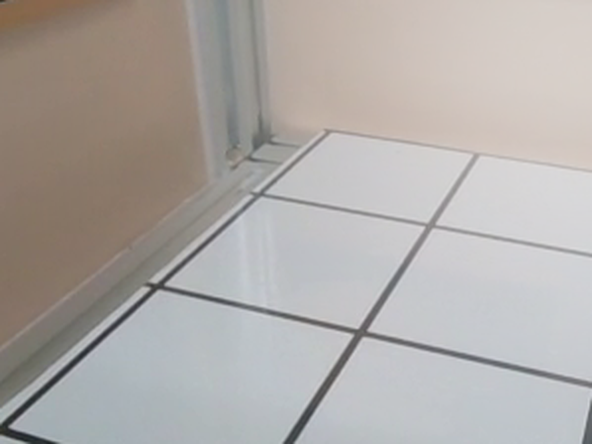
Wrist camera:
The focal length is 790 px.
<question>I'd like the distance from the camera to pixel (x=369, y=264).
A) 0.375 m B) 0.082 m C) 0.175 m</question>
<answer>A</answer>
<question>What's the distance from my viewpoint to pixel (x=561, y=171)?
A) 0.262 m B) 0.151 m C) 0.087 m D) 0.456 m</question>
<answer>D</answer>
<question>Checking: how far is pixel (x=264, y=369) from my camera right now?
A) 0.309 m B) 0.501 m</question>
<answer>A</answer>
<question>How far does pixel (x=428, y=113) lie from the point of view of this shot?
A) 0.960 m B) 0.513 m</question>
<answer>B</answer>
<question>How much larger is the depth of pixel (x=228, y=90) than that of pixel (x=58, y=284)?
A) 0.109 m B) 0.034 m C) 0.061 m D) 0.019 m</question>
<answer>A</answer>
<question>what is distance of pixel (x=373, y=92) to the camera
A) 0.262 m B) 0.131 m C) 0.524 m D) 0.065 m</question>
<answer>C</answer>
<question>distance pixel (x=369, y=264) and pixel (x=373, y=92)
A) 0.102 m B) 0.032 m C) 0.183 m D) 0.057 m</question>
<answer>C</answer>
